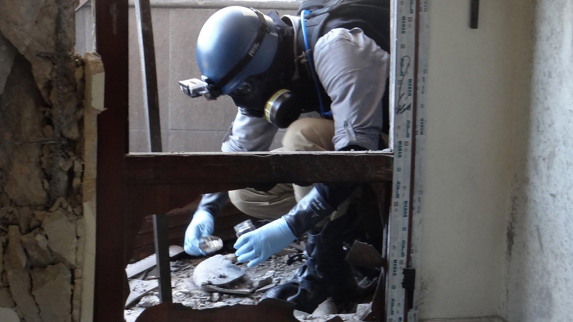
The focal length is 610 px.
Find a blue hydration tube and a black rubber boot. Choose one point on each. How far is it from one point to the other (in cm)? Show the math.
Blue hydration tube: pixel (313, 64), depth ~ 178.4 cm
Black rubber boot: pixel (319, 272), depth ~ 188.3 cm
Difference in the image plane ~ 63.1 cm
Depth difference = 188.3 - 178.4 = 9.9 cm
Distance = sqrt(difference in the image plane**2 + depth difference**2) = sqrt(63.1**2 + 9.9**2) = 63.9 cm
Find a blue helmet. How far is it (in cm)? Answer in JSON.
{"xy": [236, 47], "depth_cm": 174.8}
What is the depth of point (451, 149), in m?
1.472
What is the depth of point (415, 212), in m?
1.469
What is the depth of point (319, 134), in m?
1.785
